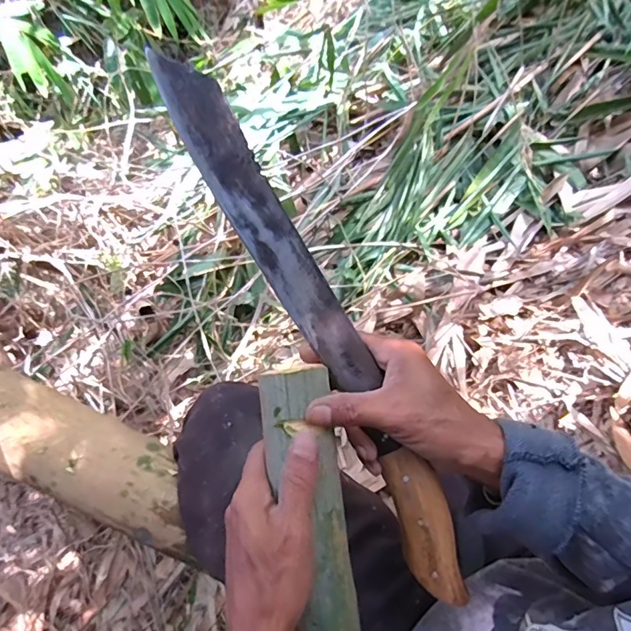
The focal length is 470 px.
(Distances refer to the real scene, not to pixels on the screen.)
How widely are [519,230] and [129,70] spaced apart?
6.534 feet

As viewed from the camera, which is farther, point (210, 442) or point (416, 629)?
point (210, 442)

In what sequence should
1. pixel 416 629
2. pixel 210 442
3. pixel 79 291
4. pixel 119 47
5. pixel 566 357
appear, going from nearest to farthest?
pixel 416 629
pixel 210 442
pixel 566 357
pixel 79 291
pixel 119 47

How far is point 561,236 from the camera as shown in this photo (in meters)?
1.128

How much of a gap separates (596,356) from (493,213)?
0.458m

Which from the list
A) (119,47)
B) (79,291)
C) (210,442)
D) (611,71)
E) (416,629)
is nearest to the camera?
(416,629)

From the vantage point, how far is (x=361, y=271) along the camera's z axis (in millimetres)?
1366

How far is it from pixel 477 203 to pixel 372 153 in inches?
25.68

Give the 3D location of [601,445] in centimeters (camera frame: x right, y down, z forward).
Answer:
(52.8, 24.0, 85.8)

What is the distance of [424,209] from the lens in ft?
4.240

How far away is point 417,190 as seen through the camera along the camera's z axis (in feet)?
4.118

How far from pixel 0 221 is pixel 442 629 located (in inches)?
78.01

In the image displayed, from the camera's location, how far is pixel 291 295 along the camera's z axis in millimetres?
341

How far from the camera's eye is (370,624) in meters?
0.397

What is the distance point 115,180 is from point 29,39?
0.758 m

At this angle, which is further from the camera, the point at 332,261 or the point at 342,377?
the point at 332,261

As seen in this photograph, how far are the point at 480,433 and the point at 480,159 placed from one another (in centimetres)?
124.4

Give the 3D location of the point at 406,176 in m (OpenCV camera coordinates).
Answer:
(0.254, -0.391, 1.306)

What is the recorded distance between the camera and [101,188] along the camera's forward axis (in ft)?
6.123

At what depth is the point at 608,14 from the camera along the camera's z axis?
113.9cm

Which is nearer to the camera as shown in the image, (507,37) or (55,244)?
(507,37)

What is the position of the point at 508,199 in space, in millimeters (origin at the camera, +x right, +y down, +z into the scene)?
(516, -310, 1246)

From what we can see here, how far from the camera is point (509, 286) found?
1138 mm
